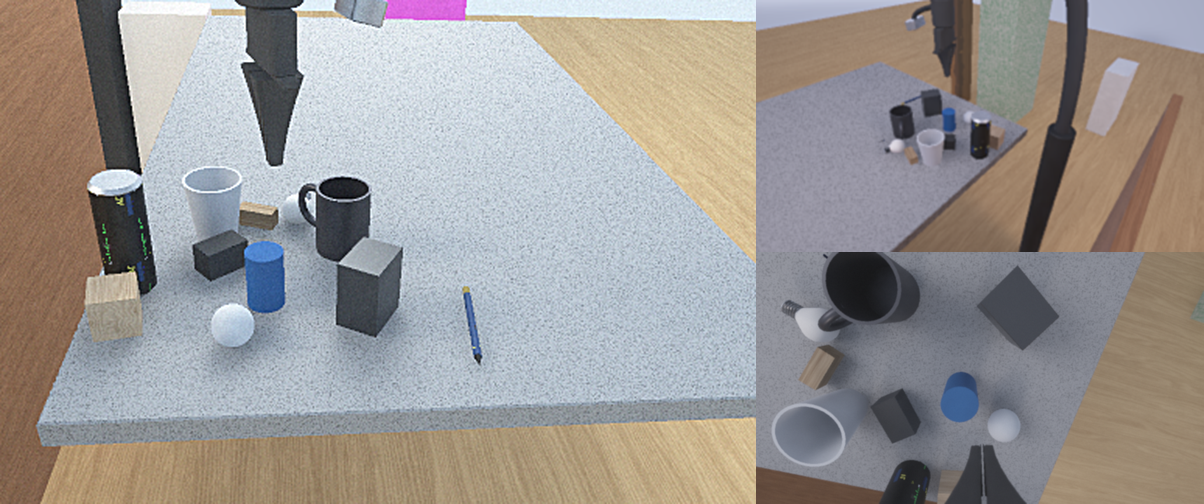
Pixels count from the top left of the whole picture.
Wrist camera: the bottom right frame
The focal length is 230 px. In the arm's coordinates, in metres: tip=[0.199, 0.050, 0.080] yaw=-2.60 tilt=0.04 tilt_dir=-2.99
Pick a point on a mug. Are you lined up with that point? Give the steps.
Mug: pixel (866, 290)
Where the gripper would land: (975, 395)
Offset right in the image ≈ -0.120 m
Offset up in the image ≈ 0.114 m
Image right, in the arm's axes = (cos(yaw), sin(yaw)) = (cos(-2.60), sin(-2.60)) = (-0.857, -0.516)
Image up, in the arm's axes = (-sin(yaw), cos(yaw)) = (0.516, -0.857)
Move = offset right × image right + offset up × image up = -0.120 × (-0.857, -0.516) + 0.114 × (0.516, -0.857) = (0.162, -0.036) m
Goal = tip + move = (0.199, 0.050) + (0.162, -0.036) = (0.361, 0.014) m
Distance to move = √(0.162² + (-0.036)²) = 0.166 m
Lined up (within 0.02 m)? 0.166 ≥ 0.02, so no
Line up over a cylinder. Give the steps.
Cylinder: pixel (959, 397)
Where the gripper would land: (975, 395)
Offset right in the image ≈ -0.018 m
Offset up in the image ≈ -0.002 m
Image right, in the arm's axes = (cos(yaw), sin(yaw)) = (cos(-2.60), sin(-2.60)) = (-0.857, -0.516)
Image up, in the arm's axes = (-sin(yaw), cos(yaw)) = (0.516, -0.857)
Move = offset right × image right + offset up × image up = -0.018 × (-0.857, -0.516) + (-0.002) × (0.516, -0.857) = (0.014, 0.011) m
Goal = tip + move = (0.199, 0.050) + (0.014, 0.011) = (0.213, 0.061) m
Distance to move = √(0.014² + 0.011²) = 0.018 m
Lined up already (within 0.02 m)? 0.018 < 0.02, so yes
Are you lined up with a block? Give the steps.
Block: pixel (897, 416)
Where the gripper would land: (975, 395)
Offset right in the image ≈ -0.096 m
Offset up in the image ≈ -0.032 m
Image right, in the arm's axes = (cos(yaw), sin(yaw)) = (cos(-2.60), sin(-2.60)) = (-0.857, -0.516)
Image up, in the arm's axes = (-sin(yaw), cos(yaw)) = (0.516, -0.857)
Move = offset right × image right + offset up × image up = -0.096 × (-0.857, -0.516) + (-0.032) × (0.516, -0.857) = (0.066, 0.077) m
Goal = tip + move = (0.199, 0.050) + (0.066, 0.077) = (0.265, 0.127) m
Distance to move = √(0.066² + 0.077²) = 0.101 m
Lined up (within 0.02 m)? 0.101 ≥ 0.02, so no
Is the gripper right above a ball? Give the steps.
Ball: pixel (1004, 425)
Where the gripper would land: (975, 395)
Offset right in the image ≈ 0.033 m
Offset up in the image ≈ -0.050 m
Image right, in the arm's axes = (cos(yaw), sin(yaw)) = (cos(-2.60), sin(-2.60)) = (-0.857, -0.516)
Image up, in the arm's axes = (-sin(yaw), cos(yaw)) = (0.516, -0.857)
Move = offset right × image right + offset up × image up = 0.033 × (-0.857, -0.516) + (-0.050) × (0.516, -0.857) = (-0.054, 0.026) m
Goal = tip + move = (0.199, 0.050) + (-0.054, 0.026) = (0.145, 0.076) m
Distance to move = √((-0.054)² + 0.026²) = 0.060 m
Lined up (within 0.02 m)? 0.060 ≥ 0.02, so no
